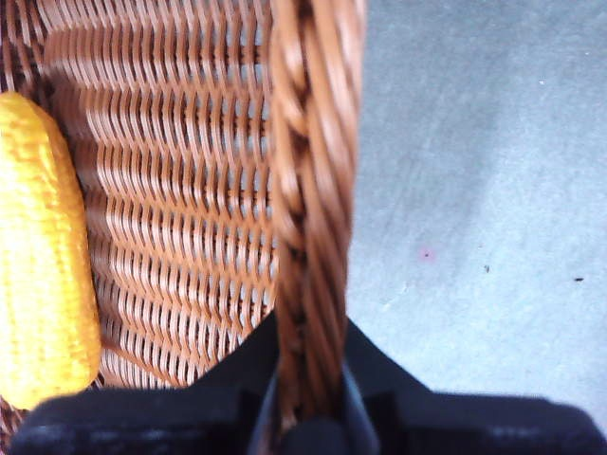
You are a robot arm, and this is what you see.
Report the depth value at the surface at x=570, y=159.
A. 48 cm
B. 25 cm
B
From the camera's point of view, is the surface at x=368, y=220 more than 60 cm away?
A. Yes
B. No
B
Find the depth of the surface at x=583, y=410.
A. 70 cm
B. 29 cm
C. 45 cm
B
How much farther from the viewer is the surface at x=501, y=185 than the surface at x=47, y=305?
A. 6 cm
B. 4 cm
A
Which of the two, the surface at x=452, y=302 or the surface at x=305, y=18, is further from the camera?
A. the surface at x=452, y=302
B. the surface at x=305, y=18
A
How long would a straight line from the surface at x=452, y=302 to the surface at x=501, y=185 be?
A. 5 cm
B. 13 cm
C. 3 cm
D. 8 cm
D
